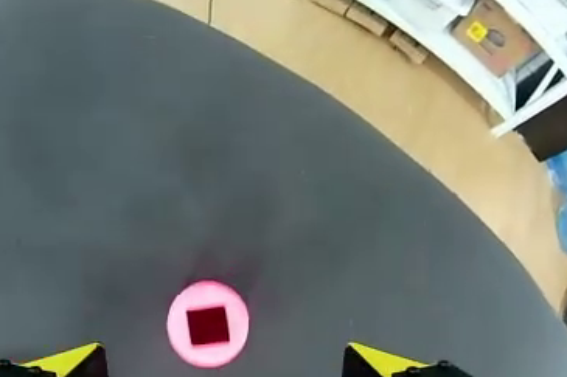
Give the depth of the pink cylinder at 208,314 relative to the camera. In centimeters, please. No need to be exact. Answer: ~13 cm.
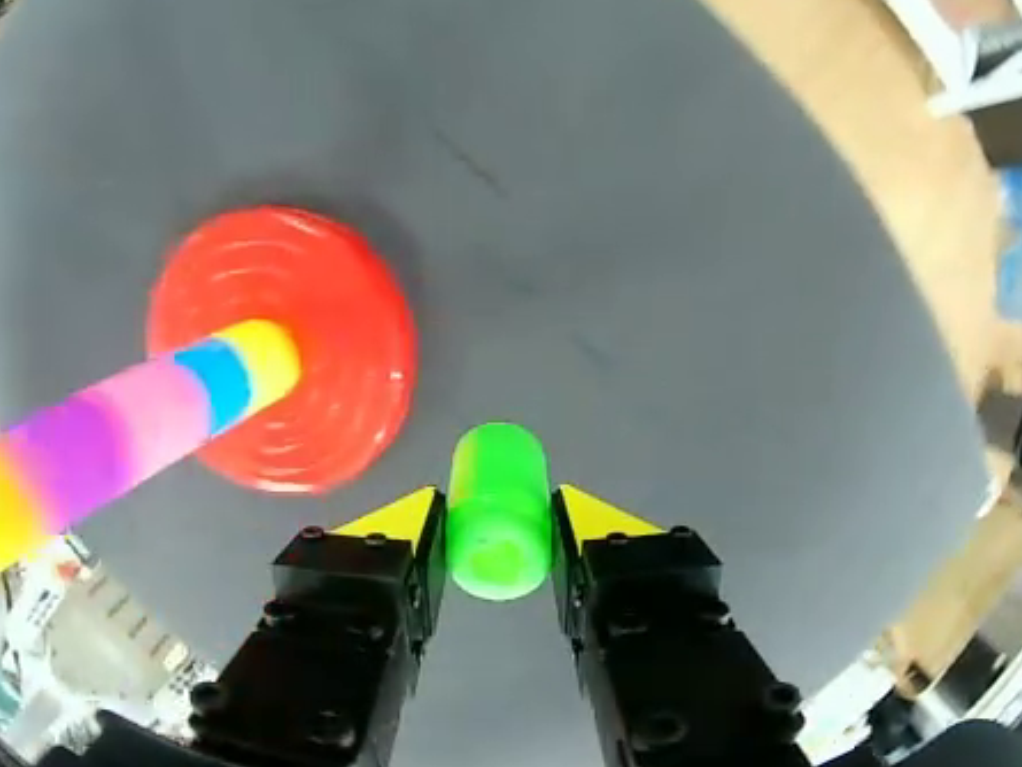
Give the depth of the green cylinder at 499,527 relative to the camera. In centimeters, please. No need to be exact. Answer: ~10 cm.
